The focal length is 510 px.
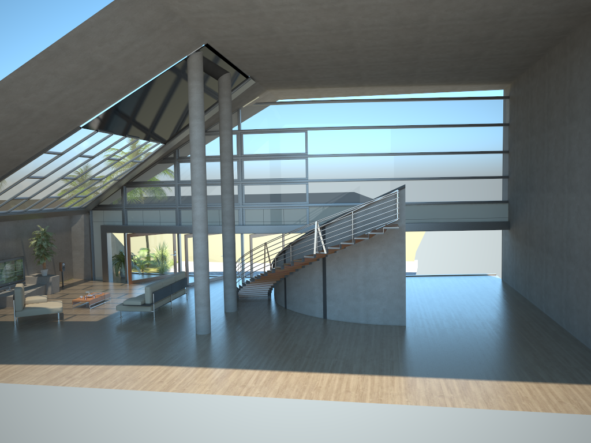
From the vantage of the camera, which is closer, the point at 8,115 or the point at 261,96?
the point at 8,115

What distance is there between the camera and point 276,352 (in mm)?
11223

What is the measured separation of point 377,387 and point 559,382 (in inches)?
130

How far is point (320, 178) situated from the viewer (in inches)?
727

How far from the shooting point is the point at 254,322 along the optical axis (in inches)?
545

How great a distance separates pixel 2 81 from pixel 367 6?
276 inches

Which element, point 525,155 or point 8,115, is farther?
point 525,155

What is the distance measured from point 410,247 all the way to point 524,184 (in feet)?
47.3

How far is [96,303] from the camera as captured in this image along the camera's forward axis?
1652cm

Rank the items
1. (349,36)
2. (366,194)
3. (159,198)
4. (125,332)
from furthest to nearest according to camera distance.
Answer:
1. (159,198)
2. (366,194)
3. (125,332)
4. (349,36)

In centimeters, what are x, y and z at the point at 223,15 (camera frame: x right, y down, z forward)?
(-146, -418, 1041)

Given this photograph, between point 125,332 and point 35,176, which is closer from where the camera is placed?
point 125,332

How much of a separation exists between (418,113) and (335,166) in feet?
11.6

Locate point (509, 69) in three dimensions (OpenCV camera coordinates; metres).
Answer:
(6.59, -4.68, 15.73)

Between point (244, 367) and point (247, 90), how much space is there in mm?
10071

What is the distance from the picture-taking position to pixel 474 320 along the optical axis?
13600 millimetres

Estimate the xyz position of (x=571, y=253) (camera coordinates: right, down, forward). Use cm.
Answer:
(656, 76, 1219)

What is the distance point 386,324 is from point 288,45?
750 cm

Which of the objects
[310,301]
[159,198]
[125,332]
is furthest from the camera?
[159,198]

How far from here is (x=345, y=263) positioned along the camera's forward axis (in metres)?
13.6

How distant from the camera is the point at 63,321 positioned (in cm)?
1436

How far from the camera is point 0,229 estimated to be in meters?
17.4

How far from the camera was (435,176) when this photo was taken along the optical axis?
724 inches
